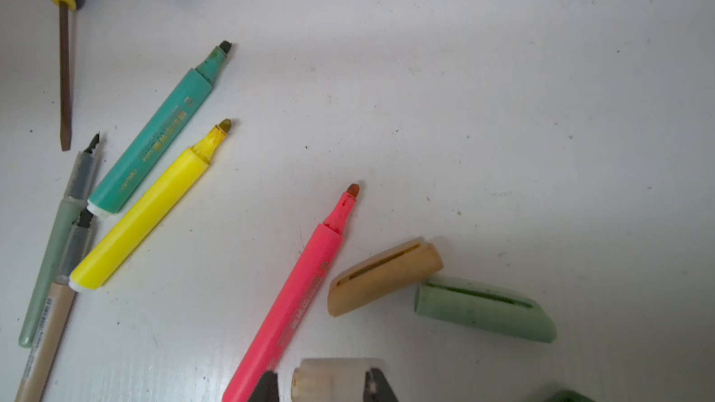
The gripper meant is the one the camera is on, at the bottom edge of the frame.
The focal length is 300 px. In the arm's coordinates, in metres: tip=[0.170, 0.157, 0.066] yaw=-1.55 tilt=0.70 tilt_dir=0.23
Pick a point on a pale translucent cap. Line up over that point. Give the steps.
Pale translucent cap: pixel (328, 380)
Going straight down, the gripper lands at: (337, 349)
Error right in the picture ≈ -0.004 m
Error up in the picture ≈ -0.012 m
Picture right, in the arm's axes = (cos(yaw), sin(yaw)) = (cos(-1.55), sin(-1.55)) = (0.021, -1.000)
Picture up, in the arm's axes = (-sin(yaw), cos(yaw)) = (1.000, 0.021)
Move = error right × picture right + error up × picture up = -0.004 × (0.021, -1.000) + (-0.012) × (1.000, 0.021) = (-0.012, 0.004) m
New position = tip + move = (0.170, 0.157) + (-0.012, 0.004) = (0.158, 0.161) m
Length of the move = √((-0.012)² + 0.004²) = 0.013 m
Lined up to begin with (within 0.02 m)? 0.013 < 0.02, so yes
